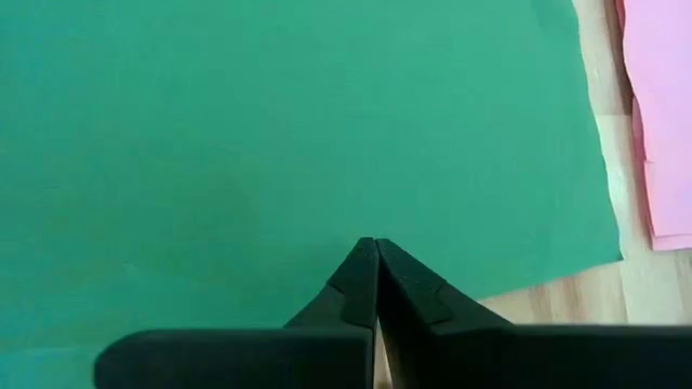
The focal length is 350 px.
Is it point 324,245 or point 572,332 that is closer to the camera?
point 572,332

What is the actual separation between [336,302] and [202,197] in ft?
0.23

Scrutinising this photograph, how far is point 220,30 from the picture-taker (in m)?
0.12

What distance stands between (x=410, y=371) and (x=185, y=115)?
104 mm

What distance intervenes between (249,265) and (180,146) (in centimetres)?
4.6

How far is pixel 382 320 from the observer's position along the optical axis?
3.53 inches

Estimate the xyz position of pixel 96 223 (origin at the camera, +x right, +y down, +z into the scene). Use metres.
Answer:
(-0.076, 0.008, 0.106)

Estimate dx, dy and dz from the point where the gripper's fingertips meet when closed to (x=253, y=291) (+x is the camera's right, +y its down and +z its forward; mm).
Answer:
(-41, 14, 10)

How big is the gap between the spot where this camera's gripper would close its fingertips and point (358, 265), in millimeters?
27

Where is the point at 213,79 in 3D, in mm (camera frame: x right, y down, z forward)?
(-46, -41, 122)

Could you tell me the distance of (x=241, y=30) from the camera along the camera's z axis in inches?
5.03

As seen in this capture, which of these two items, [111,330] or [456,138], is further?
[456,138]

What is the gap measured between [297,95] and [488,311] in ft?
0.33

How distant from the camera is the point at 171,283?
111 millimetres

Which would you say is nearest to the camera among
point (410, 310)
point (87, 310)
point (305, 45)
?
point (410, 310)

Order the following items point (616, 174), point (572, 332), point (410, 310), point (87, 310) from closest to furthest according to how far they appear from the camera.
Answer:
point (572, 332)
point (410, 310)
point (87, 310)
point (616, 174)

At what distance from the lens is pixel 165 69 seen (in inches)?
4.63

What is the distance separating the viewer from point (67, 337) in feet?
0.33

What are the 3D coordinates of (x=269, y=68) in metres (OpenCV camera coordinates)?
(-0.028, -0.048, 0.130)

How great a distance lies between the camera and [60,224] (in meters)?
0.10

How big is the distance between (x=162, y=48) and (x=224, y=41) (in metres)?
0.02

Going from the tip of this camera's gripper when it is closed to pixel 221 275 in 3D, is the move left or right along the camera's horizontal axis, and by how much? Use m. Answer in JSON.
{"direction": "left", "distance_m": 0.052}

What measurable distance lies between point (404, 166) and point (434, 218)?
0.03 meters

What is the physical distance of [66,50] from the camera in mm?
109

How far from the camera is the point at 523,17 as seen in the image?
176 mm

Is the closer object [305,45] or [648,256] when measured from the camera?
[305,45]

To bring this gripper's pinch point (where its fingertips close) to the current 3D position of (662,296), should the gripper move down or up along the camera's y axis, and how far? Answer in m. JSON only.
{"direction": "down", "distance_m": 0.035}
